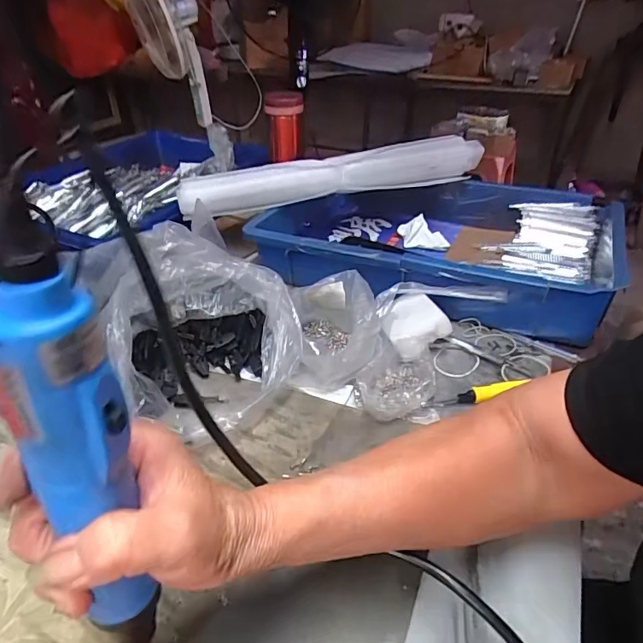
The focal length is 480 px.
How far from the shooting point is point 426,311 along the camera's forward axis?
497 millimetres

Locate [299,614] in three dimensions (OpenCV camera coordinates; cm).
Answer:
(-1.4, 18.4, 29.6)

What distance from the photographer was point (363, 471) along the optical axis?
26.0 cm

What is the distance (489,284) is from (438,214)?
264 mm

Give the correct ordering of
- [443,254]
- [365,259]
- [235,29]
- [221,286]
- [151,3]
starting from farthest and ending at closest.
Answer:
[235,29] → [151,3] → [443,254] → [365,259] → [221,286]

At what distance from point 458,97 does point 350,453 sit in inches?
61.80

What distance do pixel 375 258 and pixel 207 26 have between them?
1.81 m

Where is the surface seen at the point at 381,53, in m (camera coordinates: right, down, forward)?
(0.205, -0.921, 1.662)

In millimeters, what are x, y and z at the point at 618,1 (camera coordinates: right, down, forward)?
(864, -930, 1410)

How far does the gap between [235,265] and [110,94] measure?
94.59 inches

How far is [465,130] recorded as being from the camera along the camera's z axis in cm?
146.5

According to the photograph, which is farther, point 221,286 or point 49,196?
point 49,196

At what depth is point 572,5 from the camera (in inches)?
55.10

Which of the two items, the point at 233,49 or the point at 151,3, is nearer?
the point at 151,3

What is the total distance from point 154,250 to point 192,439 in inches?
7.25

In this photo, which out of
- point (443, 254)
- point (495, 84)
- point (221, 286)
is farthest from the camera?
point (495, 84)

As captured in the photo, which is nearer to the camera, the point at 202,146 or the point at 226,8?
the point at 202,146

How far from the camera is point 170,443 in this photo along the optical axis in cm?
21.4

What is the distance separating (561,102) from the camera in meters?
1.52

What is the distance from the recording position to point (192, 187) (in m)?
0.61

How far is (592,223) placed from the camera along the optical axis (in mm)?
628

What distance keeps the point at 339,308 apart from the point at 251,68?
5.341 feet

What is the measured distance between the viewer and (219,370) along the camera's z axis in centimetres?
49.7
